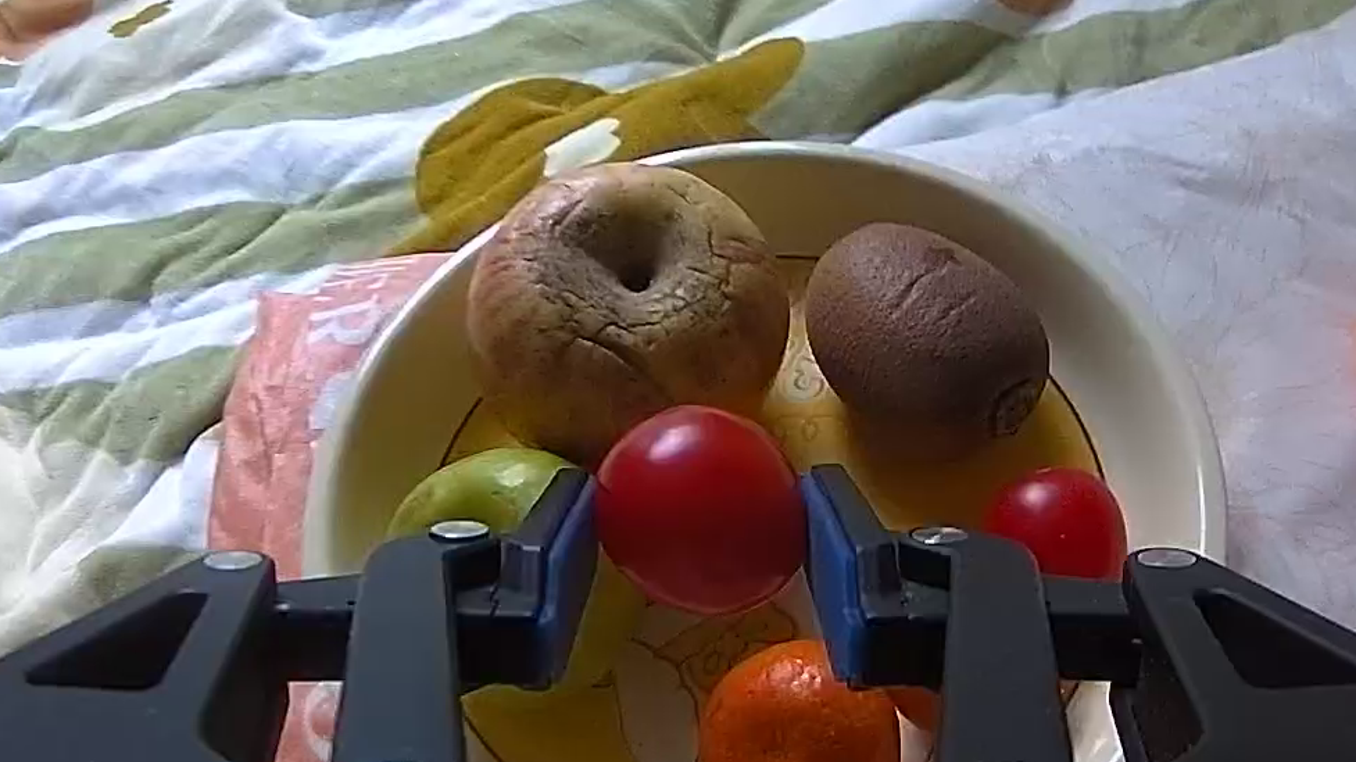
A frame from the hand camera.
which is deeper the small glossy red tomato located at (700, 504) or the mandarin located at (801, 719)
That's the mandarin.
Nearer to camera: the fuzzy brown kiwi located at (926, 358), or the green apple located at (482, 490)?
That's the green apple.
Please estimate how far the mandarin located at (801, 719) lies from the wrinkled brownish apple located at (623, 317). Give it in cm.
About 8.6 centimeters, straight-line.
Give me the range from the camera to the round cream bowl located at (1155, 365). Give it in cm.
Around 22.0 centimeters.
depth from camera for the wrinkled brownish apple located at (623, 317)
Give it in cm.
Maybe 20.7 centimeters.
